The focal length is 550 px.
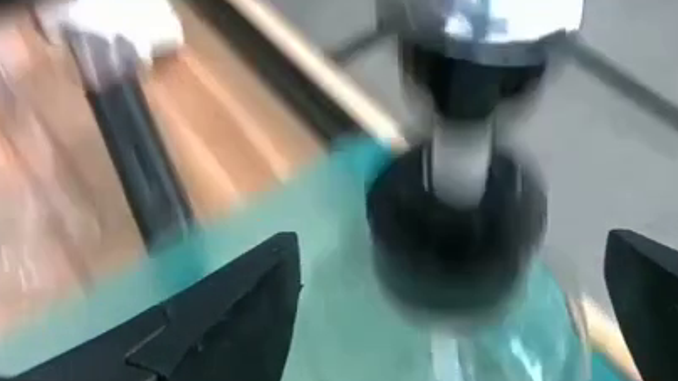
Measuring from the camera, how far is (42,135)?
34.3 cm

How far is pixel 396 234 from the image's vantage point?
0.286 ft

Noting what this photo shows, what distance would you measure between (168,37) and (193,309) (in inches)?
12.71

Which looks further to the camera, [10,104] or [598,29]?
[598,29]

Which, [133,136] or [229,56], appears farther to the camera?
[229,56]

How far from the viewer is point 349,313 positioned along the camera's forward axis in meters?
0.256

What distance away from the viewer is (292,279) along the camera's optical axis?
0.333 ft

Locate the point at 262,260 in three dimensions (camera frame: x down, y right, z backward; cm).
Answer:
(1.2, -1.2, -9.3)

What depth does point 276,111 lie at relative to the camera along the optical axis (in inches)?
13.34

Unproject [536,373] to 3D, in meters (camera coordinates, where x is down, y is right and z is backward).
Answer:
(0.074, 0.079, -0.213)

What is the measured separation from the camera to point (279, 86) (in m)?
0.343

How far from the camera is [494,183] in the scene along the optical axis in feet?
0.265

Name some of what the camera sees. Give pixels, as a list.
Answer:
- clear pump bottle [460, 212]

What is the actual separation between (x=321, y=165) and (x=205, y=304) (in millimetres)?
153

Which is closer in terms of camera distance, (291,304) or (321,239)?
(291,304)

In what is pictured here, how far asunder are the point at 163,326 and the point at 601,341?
191mm

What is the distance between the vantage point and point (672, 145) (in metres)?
1.305

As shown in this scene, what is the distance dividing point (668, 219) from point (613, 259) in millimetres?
1300
